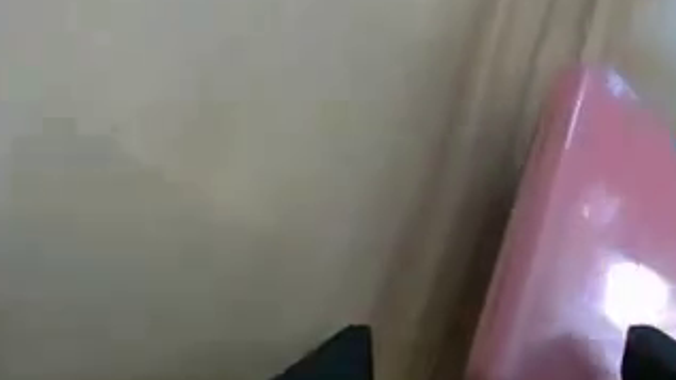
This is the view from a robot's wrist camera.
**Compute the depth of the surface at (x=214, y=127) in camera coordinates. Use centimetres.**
10.8 cm

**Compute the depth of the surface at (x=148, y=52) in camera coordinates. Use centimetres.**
10.6 cm

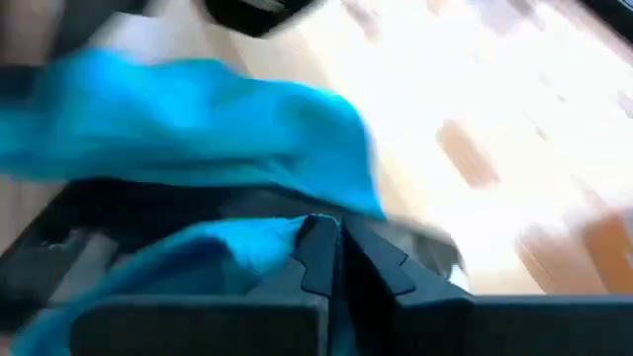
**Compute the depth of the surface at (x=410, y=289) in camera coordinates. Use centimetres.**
6.1 cm

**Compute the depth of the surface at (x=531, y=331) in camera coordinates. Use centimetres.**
3.6 cm

